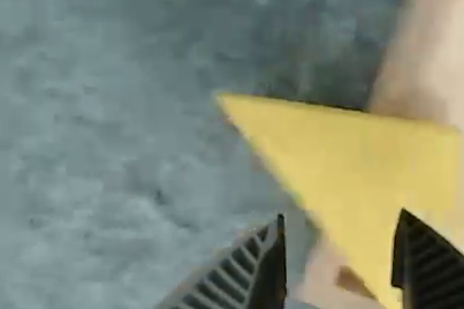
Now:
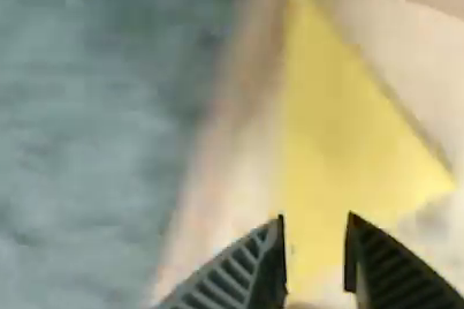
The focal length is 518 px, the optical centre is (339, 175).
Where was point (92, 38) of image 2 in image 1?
[285, 44]
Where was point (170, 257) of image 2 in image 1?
[321, 252]
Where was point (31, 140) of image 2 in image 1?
[213, 133]
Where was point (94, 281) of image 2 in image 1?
hidden
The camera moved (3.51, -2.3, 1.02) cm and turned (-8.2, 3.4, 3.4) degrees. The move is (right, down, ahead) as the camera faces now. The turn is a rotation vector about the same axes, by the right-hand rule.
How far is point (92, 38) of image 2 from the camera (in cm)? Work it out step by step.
Match in image 1: (285, 44)
Lens distortion: small
With the camera's turn undone = (285, 44) rotated by (8.2, -3.4, -3.4) degrees = (240, -35)
Shift in x = 240 - 92 = 148 px
Pixels from centre = 240 - 339 = -99 px
Depth = (focal length * move right - pixels from centre * move ahead) / shift = (518 * 3.51 - (-99) * 1.02) / 148 = (1818.18 - (-100.98)) / 148 = 1919.16 / 148 = 13.0 cm
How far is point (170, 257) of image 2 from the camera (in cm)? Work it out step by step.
Match in image 1: (321, 252)
Lens distortion: small
With the camera's turn undone = (321, 252) rotated by (8.2, -3.4, -3.4) degrees = (293, 179)
Shift in x = 293 - 170 = 123 px
Pixels from centre = 293 - 339 = -46 px
Depth = (focal length * move right - pixels from centre * move ahead) / shift = (518 * 3.51 - (-46) * 1.02) / 123 = (1818.18 - (-46.92)) / 123 = 1865.1 / 123 = 15.2 cm
